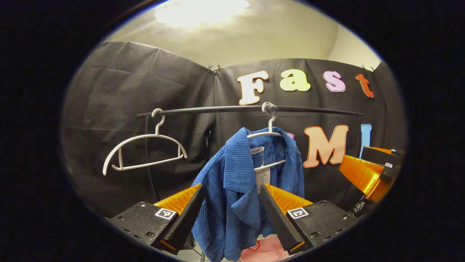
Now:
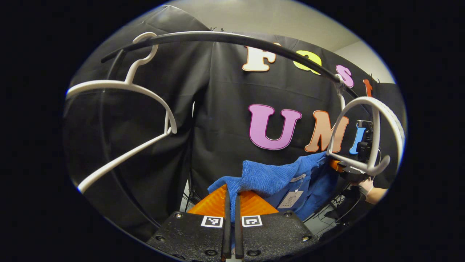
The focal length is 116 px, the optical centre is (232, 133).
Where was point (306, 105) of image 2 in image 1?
[297, 125]
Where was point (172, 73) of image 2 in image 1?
[184, 116]
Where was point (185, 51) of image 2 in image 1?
[191, 96]
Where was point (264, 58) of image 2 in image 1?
[254, 89]
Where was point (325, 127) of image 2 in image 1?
[321, 141]
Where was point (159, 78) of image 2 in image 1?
[175, 121]
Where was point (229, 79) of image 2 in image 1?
[231, 115]
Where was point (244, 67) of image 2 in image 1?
[240, 102]
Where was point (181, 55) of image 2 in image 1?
[189, 100]
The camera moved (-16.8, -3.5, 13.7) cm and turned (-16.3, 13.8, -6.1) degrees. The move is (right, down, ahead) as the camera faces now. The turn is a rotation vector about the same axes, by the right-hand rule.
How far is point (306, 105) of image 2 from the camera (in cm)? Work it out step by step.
In image 1: (297, 125)
Lens distortion: too large to triangulate
Depth ~ 57.5 cm
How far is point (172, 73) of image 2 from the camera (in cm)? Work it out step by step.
In image 1: (184, 116)
Lens distortion: too large to triangulate
Depth ~ 44.5 cm
